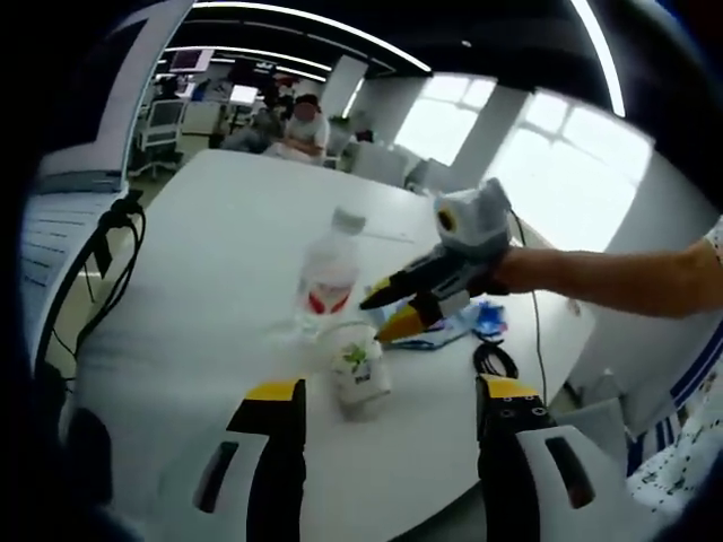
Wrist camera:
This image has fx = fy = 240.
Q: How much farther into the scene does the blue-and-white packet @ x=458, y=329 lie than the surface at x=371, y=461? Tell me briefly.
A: My estimate is 0.245 m.
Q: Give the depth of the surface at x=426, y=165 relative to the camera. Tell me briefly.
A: It's about 1.926 m away.
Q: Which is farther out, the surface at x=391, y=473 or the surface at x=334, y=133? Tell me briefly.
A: The surface at x=334, y=133, by depth.
